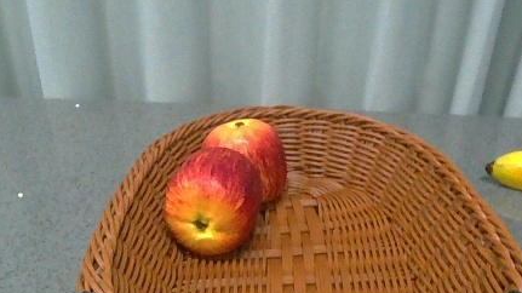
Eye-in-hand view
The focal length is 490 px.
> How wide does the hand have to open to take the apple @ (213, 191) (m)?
0.065 m.
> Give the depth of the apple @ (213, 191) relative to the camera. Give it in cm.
31.1 cm.
